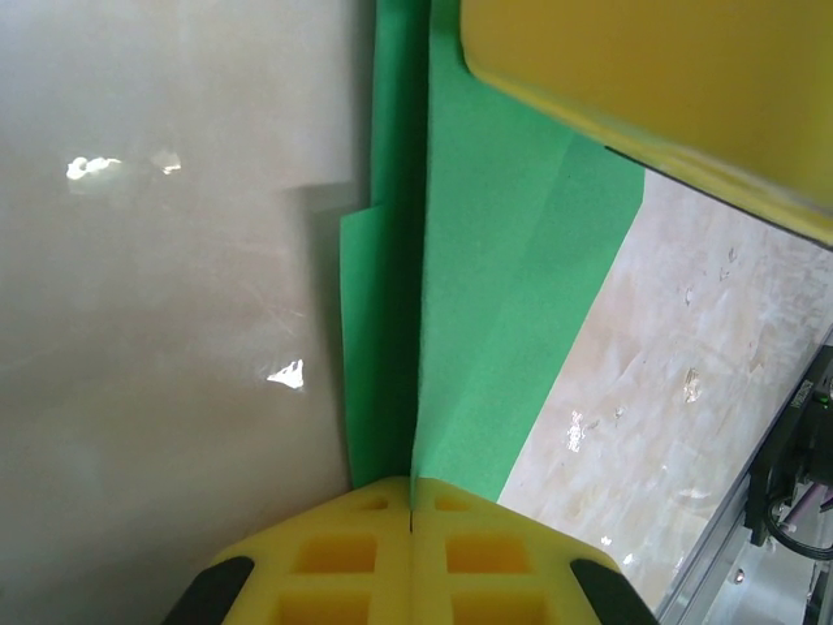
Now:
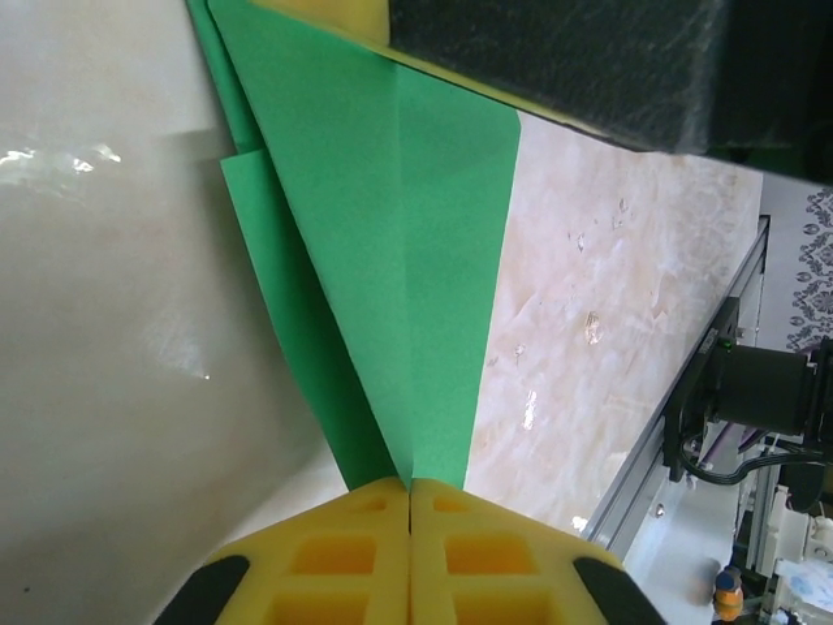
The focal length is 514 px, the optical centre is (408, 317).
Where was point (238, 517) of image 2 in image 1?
hidden
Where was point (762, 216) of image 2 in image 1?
out of view
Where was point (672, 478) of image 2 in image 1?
[753, 541]
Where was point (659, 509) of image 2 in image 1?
[738, 575]
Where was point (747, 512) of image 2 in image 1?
[822, 573]
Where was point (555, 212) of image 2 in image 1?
[667, 266]
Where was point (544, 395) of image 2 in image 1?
[638, 457]
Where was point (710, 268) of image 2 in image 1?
[809, 316]
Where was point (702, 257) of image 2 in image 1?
[802, 304]
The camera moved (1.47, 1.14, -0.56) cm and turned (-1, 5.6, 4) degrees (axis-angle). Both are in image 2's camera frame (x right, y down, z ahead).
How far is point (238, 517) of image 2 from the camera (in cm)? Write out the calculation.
Same point in image 1: hidden, so can't triangulate
Estimated depth ≈ 9.5 cm
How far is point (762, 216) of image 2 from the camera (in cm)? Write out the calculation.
Same point in image 1: out of view, so can't triangulate
Estimated depth ≈ 61.6 cm
